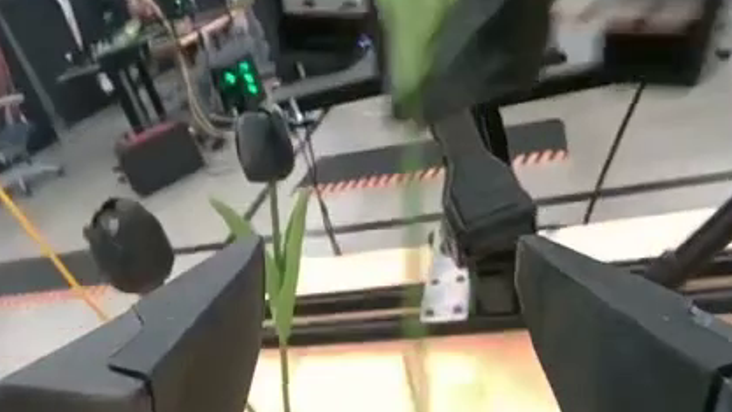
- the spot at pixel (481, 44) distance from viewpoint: 192 millimeters
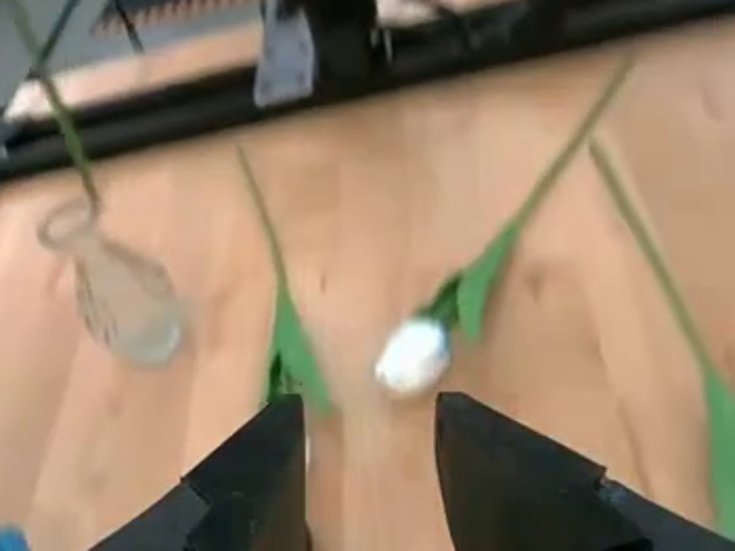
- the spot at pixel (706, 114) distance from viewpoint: 484 millimeters
